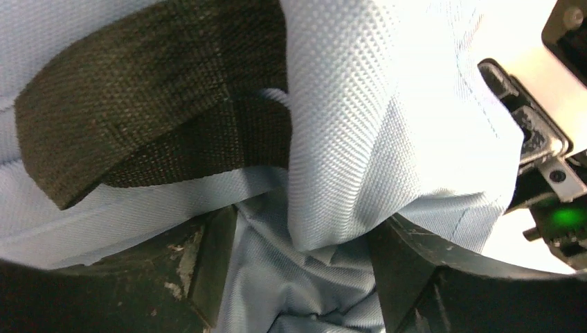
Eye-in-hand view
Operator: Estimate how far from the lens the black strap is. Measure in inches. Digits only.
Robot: 3.1
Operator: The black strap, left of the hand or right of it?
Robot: left
